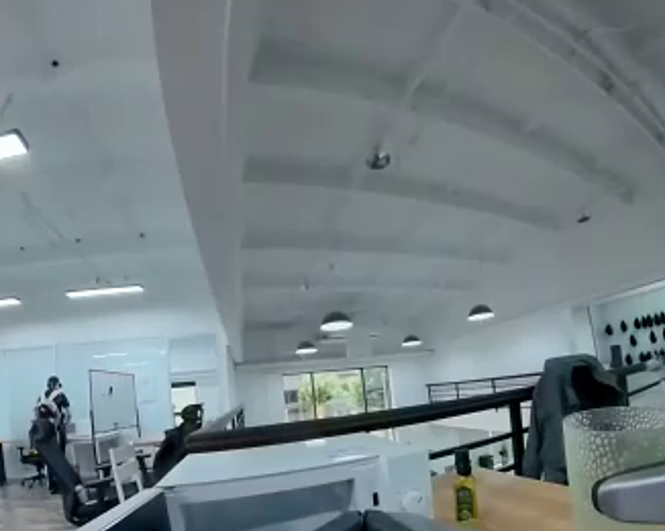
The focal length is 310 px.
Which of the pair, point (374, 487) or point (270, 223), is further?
point (270, 223)

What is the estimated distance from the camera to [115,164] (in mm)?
3412

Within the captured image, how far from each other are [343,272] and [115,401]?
5233mm

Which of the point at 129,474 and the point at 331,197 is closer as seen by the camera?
the point at 129,474

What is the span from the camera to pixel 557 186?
4.458 m

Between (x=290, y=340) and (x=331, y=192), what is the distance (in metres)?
3.981

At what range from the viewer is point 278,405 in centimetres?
661.8

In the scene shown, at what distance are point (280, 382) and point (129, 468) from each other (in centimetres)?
505.4

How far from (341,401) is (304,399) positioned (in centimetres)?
91.2

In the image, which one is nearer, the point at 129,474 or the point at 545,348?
the point at 129,474

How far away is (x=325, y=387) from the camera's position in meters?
6.639

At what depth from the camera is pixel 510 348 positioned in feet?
20.939

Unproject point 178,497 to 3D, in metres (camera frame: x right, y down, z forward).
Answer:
(-0.244, 0.325, 0.350)

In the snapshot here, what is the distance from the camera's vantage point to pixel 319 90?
297.5cm

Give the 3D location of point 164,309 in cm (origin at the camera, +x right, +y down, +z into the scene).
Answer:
(-347.5, 74.8, 603.9)

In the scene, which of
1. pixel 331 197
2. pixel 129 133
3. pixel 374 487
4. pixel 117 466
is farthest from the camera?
pixel 331 197

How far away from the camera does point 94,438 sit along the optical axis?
13.304 ft

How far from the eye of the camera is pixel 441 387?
6.645 m

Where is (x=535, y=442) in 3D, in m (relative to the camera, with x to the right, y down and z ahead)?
(1.064, 0.858, 1.209)

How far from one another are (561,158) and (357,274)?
14.615 ft

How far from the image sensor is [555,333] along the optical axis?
19.889ft

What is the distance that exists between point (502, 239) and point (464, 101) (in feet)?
12.873

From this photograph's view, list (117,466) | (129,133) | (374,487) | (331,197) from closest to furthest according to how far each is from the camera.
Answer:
1. (374,487)
2. (117,466)
3. (129,133)
4. (331,197)
